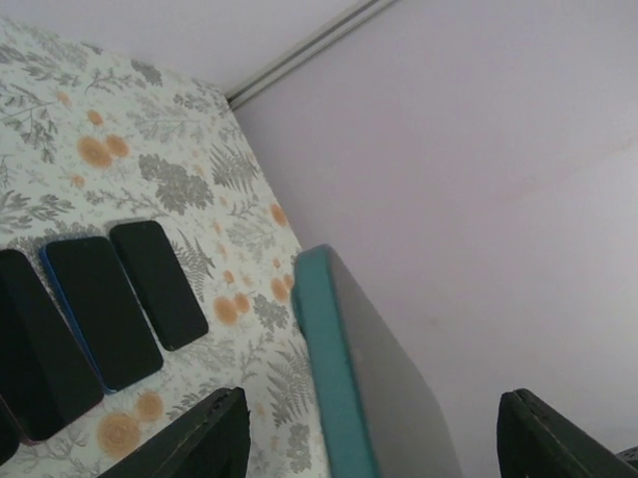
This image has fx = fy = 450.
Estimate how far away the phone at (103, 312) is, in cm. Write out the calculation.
Real size ≈ 14.5 cm
Endpoints: (71, 240), (134, 381)
Apparent size = sqrt((134 - 71)^2 + (381 - 240)^2) = 154 px
Distance = focal length * real size / apparent size = 450 * 14.5 / 154 = 42.4 cm
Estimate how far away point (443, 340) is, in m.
0.881
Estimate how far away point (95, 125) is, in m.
0.520
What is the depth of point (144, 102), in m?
0.622
